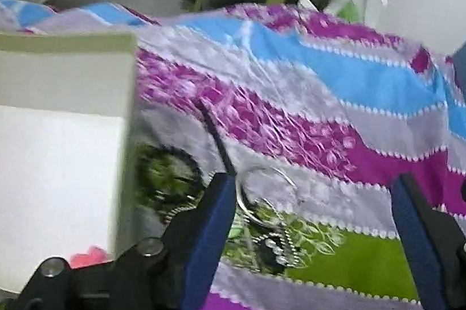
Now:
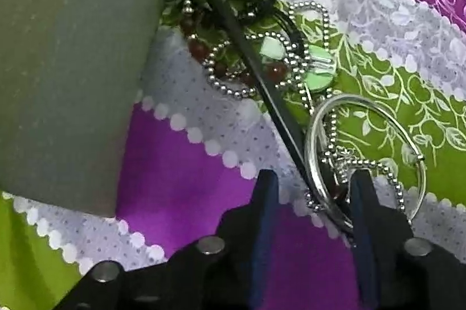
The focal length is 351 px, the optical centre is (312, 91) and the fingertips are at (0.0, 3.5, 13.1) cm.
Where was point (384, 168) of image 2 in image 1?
[279, 272]
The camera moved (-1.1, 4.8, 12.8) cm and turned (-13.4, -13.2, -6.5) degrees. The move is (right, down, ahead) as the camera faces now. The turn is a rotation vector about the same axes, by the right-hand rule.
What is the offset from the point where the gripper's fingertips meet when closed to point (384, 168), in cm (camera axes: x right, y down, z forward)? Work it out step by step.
In image 1: (279, 272)
Lens distortion: too large to triangulate
Depth ≈ 15.7 cm
Right of the camera ≈ 3.3 cm
Down from the camera ≈ 3.6 cm
Offset = (right, down, depth) − fingertips = (3.3, 3.6, 15.7) − (0.0, 3.5, 13.1) = (3.3, 0.1, 2.6) cm
If I closed now, would that point be between the fingertips? no
